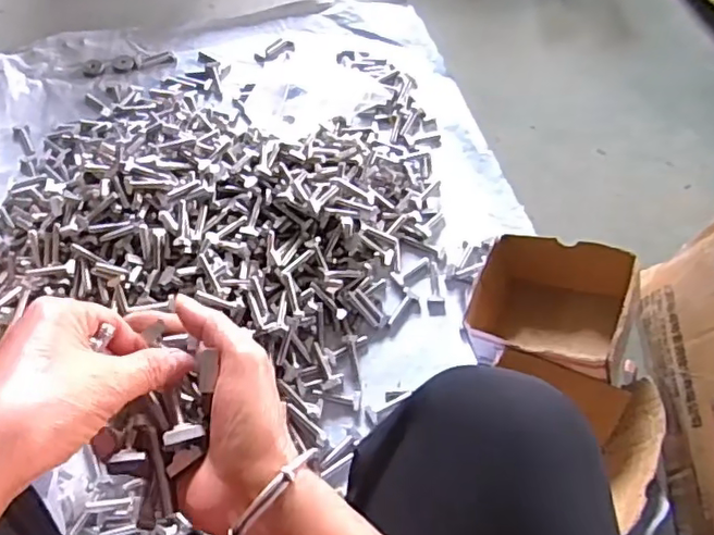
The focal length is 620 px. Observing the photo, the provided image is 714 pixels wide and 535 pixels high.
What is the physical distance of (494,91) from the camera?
0.961 metres

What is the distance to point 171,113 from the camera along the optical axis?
79.5 cm

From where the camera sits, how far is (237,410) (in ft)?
0.997

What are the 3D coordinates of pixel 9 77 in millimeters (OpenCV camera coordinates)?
(-516, -281, 845)

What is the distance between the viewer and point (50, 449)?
0.807 feet

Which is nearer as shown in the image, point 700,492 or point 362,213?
point 700,492

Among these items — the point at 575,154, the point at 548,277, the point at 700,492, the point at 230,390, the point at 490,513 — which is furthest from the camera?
the point at 575,154

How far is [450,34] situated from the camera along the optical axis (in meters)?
1.004

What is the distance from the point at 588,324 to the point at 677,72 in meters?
0.506

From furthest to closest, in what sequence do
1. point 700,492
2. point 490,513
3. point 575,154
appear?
point 575,154 → point 700,492 → point 490,513

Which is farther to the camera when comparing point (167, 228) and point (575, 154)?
point (575, 154)

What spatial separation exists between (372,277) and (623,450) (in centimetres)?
30.9

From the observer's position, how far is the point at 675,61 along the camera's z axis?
99.8cm

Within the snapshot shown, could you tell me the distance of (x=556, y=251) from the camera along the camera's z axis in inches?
28.60

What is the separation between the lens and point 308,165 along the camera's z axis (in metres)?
0.787

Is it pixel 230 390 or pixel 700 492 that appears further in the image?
pixel 700 492

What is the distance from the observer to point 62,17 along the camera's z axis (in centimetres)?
92.4

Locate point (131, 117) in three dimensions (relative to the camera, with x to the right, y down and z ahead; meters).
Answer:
(-0.304, -0.201, 0.789)

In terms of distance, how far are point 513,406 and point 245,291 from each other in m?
0.405

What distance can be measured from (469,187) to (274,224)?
28.2 centimetres

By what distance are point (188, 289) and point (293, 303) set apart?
4.68 inches

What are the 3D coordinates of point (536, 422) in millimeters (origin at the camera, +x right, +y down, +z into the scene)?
(94, 82, 354)

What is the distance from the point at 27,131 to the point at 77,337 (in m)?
0.663
